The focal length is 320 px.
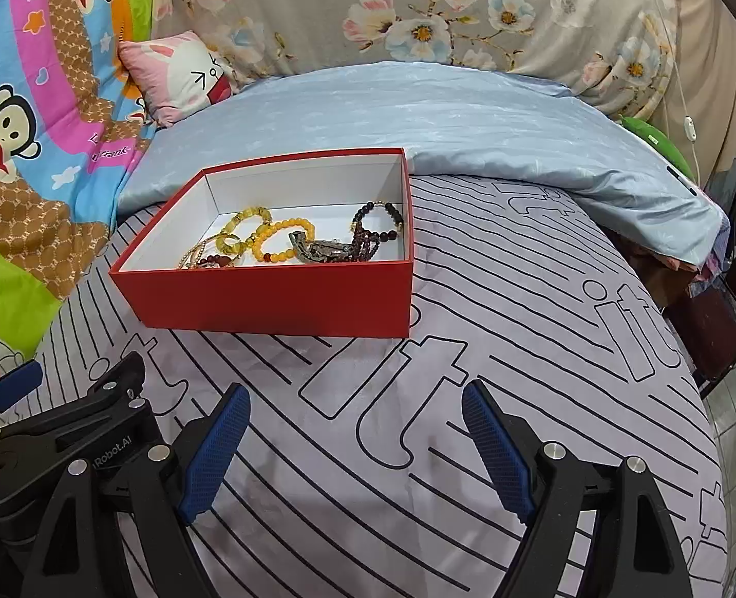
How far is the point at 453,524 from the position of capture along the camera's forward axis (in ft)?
0.428

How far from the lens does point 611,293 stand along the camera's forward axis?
22.6cm

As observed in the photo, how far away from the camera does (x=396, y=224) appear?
30.4cm

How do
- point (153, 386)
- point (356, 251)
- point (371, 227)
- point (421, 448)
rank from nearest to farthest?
point (421, 448), point (153, 386), point (356, 251), point (371, 227)

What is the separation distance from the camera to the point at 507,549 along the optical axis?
11.5 cm

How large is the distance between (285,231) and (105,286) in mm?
230

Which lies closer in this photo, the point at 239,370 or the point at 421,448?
the point at 421,448

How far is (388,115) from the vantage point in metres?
0.489

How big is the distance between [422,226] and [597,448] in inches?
9.60

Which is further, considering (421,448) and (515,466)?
(421,448)

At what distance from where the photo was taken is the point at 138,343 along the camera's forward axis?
0.726ft

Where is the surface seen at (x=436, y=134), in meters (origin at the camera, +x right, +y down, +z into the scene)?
(0.100, -0.236, 0.408)

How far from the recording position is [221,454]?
0.272ft

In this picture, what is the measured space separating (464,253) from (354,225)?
10.8 cm

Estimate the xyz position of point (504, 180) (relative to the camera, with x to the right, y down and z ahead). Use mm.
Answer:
(183, -158, 377)

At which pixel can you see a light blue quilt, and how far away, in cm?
(432, 112), 50.6 cm

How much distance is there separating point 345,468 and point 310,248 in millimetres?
178

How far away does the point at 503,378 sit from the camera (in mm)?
187
